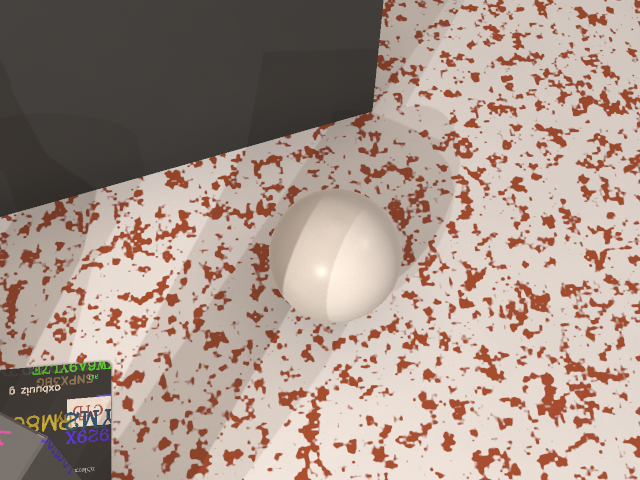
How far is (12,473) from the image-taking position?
0.246 meters

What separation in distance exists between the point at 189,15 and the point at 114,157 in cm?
9.2

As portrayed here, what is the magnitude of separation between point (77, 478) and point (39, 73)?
0.584 ft

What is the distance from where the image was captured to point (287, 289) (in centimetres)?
41.9

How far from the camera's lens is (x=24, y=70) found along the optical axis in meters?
0.392

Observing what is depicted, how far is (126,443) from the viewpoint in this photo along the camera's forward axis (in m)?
0.424

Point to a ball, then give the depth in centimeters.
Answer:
[335,255], 40.5 centimeters

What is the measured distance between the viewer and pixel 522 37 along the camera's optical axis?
1.721 ft

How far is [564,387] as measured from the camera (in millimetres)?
438

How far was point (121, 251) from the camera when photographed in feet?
1.526

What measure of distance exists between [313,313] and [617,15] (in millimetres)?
243

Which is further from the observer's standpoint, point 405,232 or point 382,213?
point 405,232

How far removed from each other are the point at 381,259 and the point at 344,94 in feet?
0.341

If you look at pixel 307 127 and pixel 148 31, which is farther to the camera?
pixel 307 127

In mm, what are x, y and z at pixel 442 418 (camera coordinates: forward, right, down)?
(431, 52, 75)

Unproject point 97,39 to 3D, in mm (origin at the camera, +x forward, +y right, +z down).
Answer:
(391, -85, -77)

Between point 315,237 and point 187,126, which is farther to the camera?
point 187,126

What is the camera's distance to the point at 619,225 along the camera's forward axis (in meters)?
0.474
